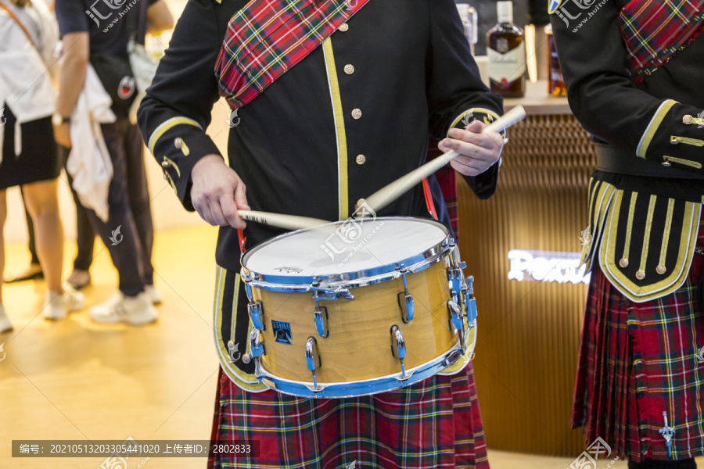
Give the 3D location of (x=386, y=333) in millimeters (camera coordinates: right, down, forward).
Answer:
(53, 152, 1071)

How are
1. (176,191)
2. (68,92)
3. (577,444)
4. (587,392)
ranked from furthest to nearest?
(68,92) → (577,444) → (587,392) → (176,191)

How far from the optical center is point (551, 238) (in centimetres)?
204

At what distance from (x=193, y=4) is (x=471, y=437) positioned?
98cm

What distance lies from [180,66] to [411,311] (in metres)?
0.63

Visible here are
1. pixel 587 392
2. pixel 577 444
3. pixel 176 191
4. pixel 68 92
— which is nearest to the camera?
pixel 176 191

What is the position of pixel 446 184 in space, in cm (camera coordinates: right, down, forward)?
(20, -10, 148)

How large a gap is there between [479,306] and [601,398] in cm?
68

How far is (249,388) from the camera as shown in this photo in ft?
4.12

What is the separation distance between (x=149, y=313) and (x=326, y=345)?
286 cm

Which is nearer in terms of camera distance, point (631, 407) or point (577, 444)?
point (631, 407)

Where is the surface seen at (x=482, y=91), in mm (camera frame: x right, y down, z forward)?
(247, -271, 1327)

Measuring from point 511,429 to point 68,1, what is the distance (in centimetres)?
253

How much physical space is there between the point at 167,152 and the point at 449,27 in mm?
568

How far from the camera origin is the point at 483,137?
3.83 feet

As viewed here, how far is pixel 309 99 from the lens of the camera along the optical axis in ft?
4.09

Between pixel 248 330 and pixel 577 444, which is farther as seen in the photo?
pixel 577 444

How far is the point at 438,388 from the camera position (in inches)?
50.1

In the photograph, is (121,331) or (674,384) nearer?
(674,384)

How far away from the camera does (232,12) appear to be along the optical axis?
127 cm

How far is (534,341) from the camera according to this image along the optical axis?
2.12m

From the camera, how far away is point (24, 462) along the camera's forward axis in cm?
242

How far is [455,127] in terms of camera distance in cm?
128
